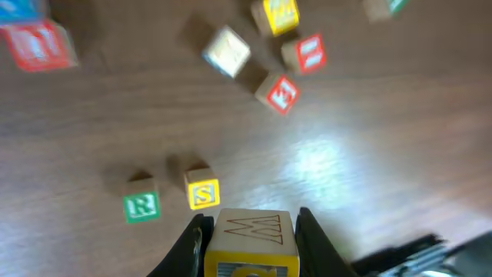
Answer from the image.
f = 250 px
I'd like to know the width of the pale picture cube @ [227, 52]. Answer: Just about 3.4 cm.
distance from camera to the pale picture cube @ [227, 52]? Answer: Approximately 22.4 cm.
